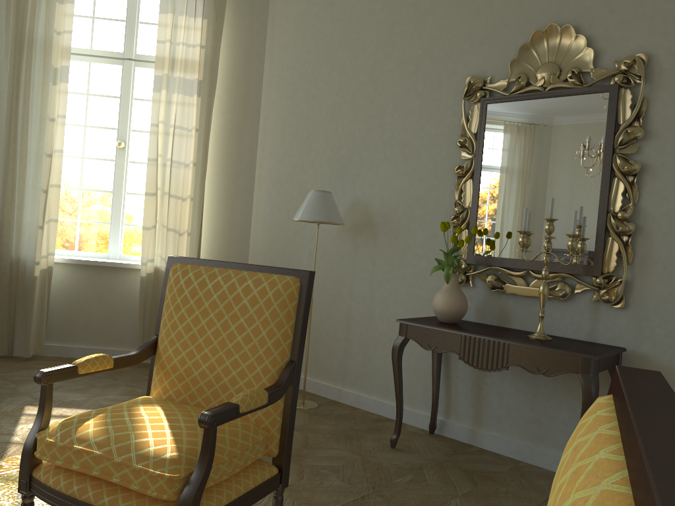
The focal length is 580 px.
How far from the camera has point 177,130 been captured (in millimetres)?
4935

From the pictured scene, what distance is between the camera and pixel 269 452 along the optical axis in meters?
2.06

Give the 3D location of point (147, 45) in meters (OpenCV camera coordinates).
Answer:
(-1.75, -1.91, 5.37)

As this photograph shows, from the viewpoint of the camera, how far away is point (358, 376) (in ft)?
14.1

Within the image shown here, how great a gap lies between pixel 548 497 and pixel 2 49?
5329mm

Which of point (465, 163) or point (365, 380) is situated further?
point (365, 380)

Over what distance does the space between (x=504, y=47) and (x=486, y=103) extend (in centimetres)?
36

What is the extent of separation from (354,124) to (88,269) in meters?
2.64

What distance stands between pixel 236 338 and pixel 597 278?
2.06m

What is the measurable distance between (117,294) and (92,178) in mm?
1136

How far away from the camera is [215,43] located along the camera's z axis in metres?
4.94

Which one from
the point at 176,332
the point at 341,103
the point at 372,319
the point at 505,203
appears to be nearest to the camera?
the point at 176,332

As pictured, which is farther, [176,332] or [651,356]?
[651,356]

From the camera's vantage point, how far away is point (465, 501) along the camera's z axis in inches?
112

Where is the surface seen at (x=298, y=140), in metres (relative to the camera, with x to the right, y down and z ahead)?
(-0.32, -0.93, 4.82)

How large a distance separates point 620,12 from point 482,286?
5.67 feet

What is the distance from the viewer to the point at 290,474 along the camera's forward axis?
2.98 m

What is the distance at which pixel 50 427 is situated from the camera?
6.10ft

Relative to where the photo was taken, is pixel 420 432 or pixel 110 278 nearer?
pixel 420 432

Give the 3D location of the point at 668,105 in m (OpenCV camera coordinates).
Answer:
(1.72, -0.76, 3.04)

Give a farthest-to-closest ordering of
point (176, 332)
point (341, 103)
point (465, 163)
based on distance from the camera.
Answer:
point (341, 103) > point (465, 163) > point (176, 332)

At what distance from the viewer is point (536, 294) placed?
11.2 ft

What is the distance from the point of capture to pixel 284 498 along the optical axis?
2697 millimetres
